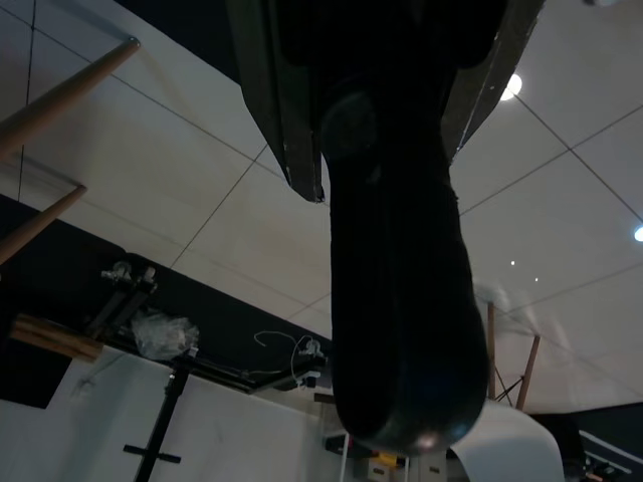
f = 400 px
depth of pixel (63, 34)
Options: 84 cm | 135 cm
84 cm
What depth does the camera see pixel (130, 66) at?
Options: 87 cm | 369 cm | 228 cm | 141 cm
87 cm
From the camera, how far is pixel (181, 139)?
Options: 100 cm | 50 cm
100 cm
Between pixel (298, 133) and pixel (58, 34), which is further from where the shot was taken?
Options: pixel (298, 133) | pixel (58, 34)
pixel (58, 34)
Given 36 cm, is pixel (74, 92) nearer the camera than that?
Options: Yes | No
No
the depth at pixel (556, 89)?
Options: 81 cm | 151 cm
81 cm
